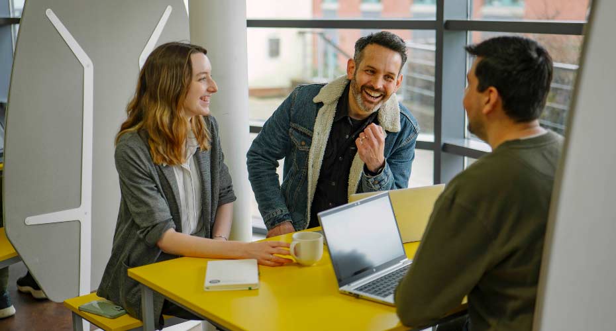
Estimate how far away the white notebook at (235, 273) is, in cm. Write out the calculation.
Endpoints: (205, 275), (259, 274)
True size ≈ 15.1 cm
Size in the image = √((259 − 205)² + (275 − 274)²) = 54 px
Focal length ≈ 700 px
Depth = focal length × true size ÷ size in the image = 700 × 15.1 ÷ 54 = 195.7 cm
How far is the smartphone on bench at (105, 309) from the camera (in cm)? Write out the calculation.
Endpoints: (83, 304), (125, 314)
True size ≈ 14.4 cm
Size in the image = √((125 − 83)² + (314 − 304)²) = 43 px
Depth = focal length × true size ÷ size in the image = 700 × 14.4 ÷ 43 = 234.4 cm
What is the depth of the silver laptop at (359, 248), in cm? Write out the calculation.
Endpoints: (356, 201), (390, 305)
True size ≈ 30.2 cm
Size in the image = √((390 − 356)² + (305 − 201)²) = 109 px
Depth = focal length × true size ÷ size in the image = 700 × 30.2 ÷ 109 = 193.9 cm
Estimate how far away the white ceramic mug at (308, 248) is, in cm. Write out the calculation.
Endpoints: (306, 231), (306, 265)
True size ≈ 10.2 cm
Size in the image = 265 − 231 = 34 px
Depth = focal length × true size ÷ size in the image = 700 × 10.2 ÷ 34 = 210.0 cm
